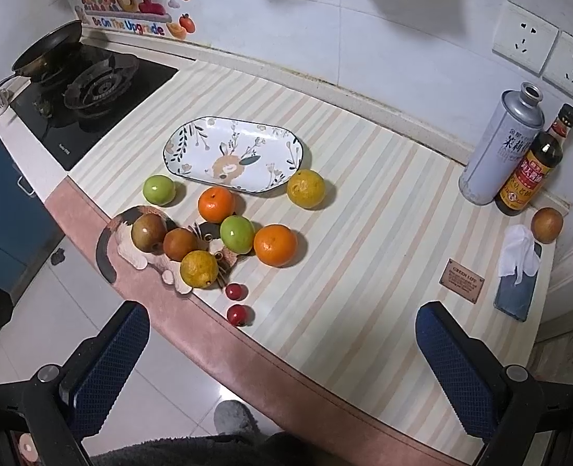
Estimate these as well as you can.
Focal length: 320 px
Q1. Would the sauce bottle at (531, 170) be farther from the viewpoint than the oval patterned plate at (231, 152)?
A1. no

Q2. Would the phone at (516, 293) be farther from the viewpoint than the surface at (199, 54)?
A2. no

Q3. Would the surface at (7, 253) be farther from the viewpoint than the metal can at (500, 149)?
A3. yes

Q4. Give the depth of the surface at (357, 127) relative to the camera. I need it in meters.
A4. Around 0.63 m.

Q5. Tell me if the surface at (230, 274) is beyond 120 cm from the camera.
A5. no

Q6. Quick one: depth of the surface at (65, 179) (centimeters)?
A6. Depth: 63 cm.

